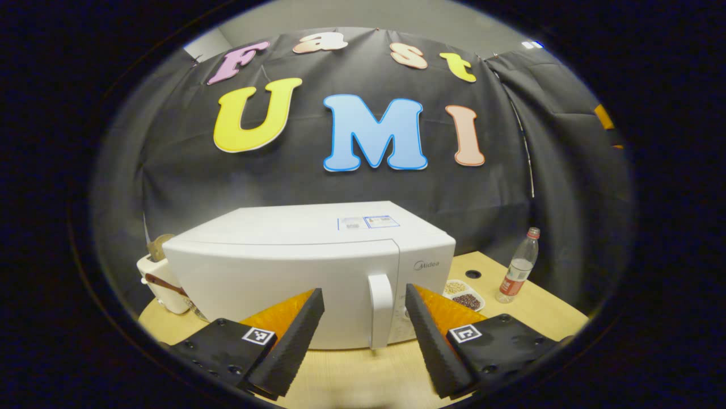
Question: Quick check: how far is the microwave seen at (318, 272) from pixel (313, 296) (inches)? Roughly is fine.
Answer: 2 inches

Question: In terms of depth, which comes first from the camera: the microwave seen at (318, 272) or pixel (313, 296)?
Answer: pixel (313, 296)

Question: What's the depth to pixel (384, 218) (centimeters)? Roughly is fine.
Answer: 30 centimeters

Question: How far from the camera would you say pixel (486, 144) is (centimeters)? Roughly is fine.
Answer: 62 centimeters

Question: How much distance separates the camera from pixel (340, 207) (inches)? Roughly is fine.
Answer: 16 inches

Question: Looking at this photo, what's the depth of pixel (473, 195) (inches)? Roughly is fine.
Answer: 25 inches

